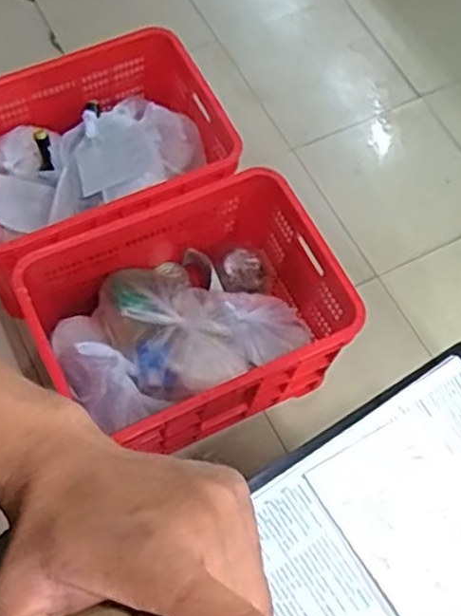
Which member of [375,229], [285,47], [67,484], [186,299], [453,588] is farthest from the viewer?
[285,47]

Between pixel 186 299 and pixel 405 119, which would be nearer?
pixel 186 299

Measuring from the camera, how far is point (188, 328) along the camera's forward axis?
1.268 m

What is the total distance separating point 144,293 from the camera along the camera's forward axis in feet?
4.250

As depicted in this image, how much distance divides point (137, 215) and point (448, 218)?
2.777 ft

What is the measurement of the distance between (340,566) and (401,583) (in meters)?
0.045

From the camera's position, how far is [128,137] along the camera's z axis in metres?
1.373

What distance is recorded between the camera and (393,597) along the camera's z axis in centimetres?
51.7

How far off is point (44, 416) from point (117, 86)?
52.87 inches

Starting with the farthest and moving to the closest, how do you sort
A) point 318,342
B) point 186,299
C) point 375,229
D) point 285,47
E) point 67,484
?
point 285,47, point 375,229, point 186,299, point 318,342, point 67,484

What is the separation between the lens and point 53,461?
0.922 feet

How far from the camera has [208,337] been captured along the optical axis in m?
1.269

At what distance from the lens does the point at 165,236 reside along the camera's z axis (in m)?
1.376

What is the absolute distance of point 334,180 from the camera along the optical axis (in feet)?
5.858

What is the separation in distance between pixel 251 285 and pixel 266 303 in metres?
0.046

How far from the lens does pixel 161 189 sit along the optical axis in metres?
1.310

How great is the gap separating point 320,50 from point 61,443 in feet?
6.046

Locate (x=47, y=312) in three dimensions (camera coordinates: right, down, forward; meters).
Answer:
(-0.358, 0.009, 1.353)

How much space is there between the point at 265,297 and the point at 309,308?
0.378 feet

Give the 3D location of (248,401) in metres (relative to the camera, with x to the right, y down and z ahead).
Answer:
(0.030, 0.176, 1.338)

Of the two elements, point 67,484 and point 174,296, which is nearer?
point 67,484

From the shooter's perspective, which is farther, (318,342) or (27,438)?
(318,342)

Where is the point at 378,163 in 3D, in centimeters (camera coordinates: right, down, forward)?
(36.8, -36.4, 180.9)
